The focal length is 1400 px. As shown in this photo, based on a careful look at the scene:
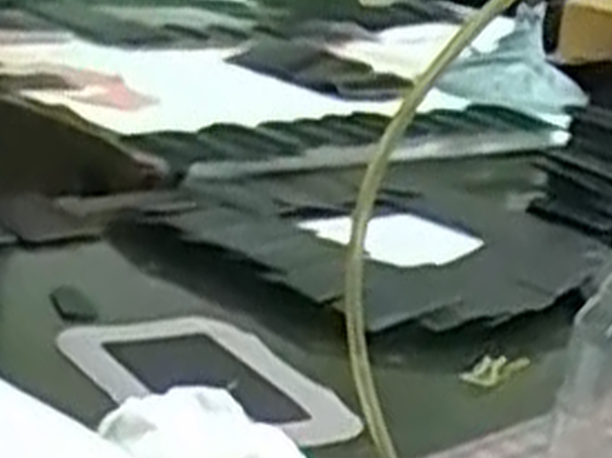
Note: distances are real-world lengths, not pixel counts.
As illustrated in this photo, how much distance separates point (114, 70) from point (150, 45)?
10.7cm

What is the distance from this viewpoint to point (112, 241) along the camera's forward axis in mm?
1189

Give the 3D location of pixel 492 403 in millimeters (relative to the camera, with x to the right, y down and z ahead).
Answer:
(134, 125, 992)

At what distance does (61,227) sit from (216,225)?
129mm

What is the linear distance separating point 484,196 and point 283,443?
82.3 centimetres

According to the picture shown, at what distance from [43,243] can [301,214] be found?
216 millimetres

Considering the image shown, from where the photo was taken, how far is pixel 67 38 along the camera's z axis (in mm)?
1712

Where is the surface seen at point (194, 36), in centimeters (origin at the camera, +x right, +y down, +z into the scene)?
(-14.1, -24.5, 180.7)

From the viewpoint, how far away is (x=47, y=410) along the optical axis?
28.89 inches

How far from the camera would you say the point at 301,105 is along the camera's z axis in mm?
1639

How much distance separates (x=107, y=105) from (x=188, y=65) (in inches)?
9.06

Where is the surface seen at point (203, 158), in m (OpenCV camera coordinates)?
(-0.098, -0.067, 1.352)

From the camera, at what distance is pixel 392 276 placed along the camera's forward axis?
1121 mm

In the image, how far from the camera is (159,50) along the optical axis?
1728 mm

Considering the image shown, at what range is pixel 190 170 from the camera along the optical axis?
1319 millimetres

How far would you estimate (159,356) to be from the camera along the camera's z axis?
0.99 m

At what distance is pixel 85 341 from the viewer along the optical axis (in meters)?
0.96
